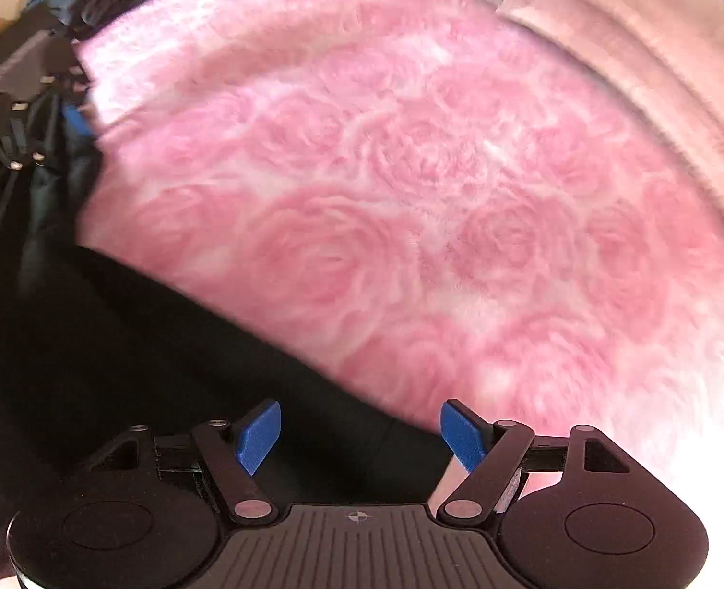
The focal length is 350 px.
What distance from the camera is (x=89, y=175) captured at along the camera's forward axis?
255mm

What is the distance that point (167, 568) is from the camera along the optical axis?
0.036 metres

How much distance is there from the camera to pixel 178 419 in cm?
16.8

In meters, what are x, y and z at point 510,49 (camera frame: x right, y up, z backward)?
(0.198, 0.327, -0.370)

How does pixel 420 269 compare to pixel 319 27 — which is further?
pixel 319 27

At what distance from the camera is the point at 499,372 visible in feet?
0.694

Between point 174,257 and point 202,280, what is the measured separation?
3.1cm

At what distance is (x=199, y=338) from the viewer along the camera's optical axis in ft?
0.677

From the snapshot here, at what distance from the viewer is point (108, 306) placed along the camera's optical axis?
0.684ft

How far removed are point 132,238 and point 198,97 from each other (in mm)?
171

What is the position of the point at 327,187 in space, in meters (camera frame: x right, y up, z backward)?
(-0.025, 0.080, -0.260)

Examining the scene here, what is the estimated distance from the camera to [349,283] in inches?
9.07

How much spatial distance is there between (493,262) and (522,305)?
0.036 m

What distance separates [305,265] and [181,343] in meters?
0.094

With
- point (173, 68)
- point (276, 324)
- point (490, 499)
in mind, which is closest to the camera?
point (490, 499)

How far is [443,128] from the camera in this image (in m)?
0.293
